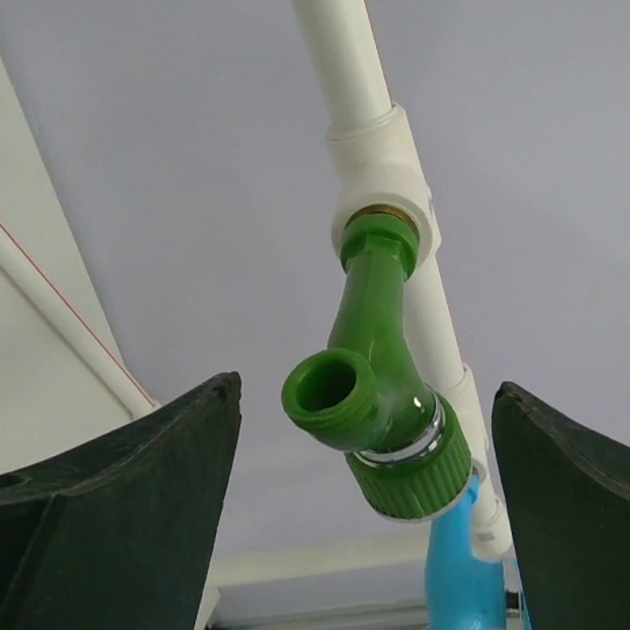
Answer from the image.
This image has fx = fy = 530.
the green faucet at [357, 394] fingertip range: 2.8 cm
